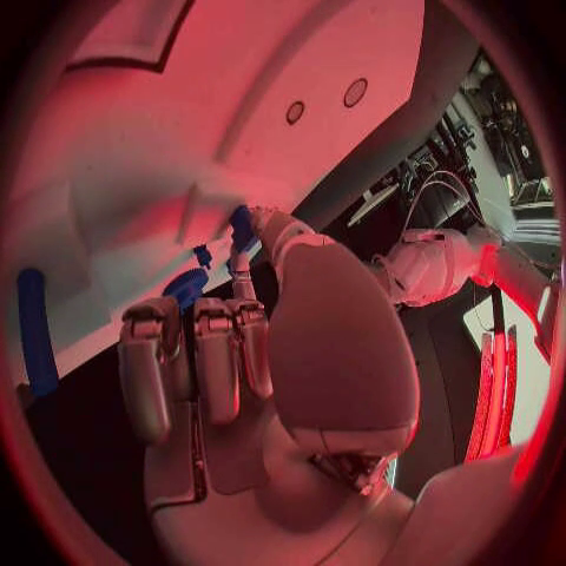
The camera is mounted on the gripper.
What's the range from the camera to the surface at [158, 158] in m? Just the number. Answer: 0.049
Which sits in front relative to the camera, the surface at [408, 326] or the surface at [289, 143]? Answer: surface at [289, 143]
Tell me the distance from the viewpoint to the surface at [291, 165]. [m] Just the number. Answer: 0.117
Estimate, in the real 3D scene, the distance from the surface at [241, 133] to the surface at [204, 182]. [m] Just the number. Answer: 0.030
